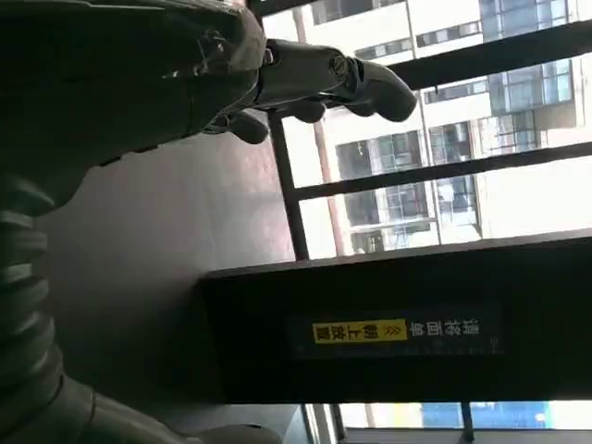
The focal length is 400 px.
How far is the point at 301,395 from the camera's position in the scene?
15.82 inches

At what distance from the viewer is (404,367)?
361mm

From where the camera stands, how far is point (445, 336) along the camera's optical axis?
0.34 m

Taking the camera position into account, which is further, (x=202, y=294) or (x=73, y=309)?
(x=202, y=294)

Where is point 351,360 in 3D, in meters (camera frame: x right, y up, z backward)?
(0.054, -0.133, -0.377)

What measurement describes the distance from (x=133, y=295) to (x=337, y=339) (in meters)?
0.19

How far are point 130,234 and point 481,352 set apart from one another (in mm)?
318

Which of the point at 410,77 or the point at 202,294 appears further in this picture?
the point at 410,77

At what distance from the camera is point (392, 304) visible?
357 millimetres

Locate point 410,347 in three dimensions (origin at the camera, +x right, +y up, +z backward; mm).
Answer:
(105, -115, -356)

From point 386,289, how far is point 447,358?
8.1cm

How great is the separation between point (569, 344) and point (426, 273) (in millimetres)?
127

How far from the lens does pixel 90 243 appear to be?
0.973 ft

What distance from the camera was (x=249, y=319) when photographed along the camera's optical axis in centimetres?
41.1

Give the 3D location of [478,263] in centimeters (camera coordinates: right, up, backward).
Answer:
(15.5, -3.5, -32.7)

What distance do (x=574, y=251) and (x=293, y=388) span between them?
0.29 meters

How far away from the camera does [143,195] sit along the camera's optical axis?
0.37m

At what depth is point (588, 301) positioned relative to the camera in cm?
30.2

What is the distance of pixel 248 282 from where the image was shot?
1.334 ft

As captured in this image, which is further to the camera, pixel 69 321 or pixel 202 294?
pixel 202 294

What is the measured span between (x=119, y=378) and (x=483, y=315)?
29.7 centimetres

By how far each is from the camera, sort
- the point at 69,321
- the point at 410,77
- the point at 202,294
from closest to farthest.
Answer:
the point at 69,321 → the point at 202,294 → the point at 410,77

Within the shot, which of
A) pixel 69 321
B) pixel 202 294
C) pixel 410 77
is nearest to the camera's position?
pixel 69 321
